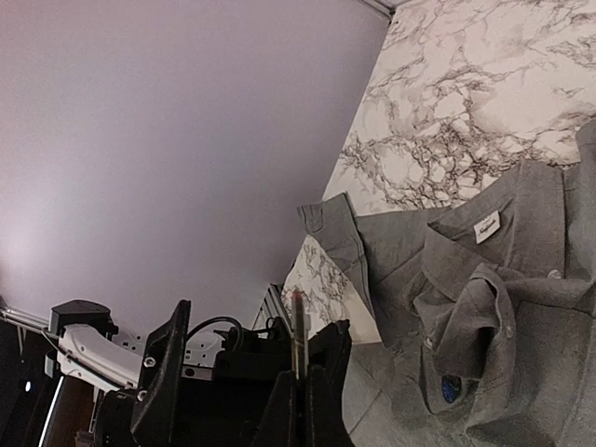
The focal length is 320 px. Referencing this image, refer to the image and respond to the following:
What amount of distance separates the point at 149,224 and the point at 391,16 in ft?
2.405

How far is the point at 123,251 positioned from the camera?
0.656 meters

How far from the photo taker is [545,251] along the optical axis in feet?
0.650

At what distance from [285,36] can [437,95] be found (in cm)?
37.1

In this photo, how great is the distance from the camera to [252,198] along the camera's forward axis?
70.1cm

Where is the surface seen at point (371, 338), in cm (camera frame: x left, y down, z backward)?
(-10.7, 15.5, -39.8)

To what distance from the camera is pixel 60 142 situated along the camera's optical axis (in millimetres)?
543

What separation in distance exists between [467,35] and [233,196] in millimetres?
541

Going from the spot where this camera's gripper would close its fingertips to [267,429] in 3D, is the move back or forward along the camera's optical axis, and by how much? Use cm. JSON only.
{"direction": "back", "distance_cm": 3.2}

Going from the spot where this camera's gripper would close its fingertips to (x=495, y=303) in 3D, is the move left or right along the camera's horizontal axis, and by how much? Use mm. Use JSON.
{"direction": "right", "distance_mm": 129}

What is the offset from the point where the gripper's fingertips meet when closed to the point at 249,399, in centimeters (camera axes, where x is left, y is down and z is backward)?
(2.5, 5.0, -7.0)

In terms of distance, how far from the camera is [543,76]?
0.782 feet

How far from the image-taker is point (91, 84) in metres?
0.527

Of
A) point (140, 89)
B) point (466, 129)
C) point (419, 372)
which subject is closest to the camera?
point (419, 372)

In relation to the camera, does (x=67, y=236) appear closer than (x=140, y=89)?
No

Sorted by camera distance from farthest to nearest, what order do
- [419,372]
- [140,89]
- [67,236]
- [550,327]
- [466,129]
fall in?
[67,236] > [140,89] > [466,129] > [419,372] > [550,327]

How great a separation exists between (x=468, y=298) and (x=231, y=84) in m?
0.592

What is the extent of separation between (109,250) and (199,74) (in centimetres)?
43.0

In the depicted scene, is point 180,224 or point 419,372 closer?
point 419,372

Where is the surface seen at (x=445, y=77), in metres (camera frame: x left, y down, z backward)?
(-0.220, -0.204, -0.389)

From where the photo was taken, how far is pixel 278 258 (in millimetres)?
763

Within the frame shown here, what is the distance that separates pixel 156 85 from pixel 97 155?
0.192m

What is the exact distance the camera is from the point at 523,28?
0.263 meters

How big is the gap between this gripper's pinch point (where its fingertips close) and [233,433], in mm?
81

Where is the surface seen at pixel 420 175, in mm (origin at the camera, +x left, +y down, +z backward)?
(-172, -61, -399)

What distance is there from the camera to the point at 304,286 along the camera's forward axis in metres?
0.621
